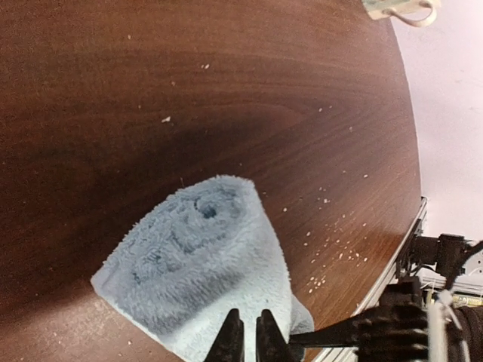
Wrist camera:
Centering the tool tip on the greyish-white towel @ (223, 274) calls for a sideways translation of 1.2 cm to the left.
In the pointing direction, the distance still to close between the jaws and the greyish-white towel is 1.8 cm.
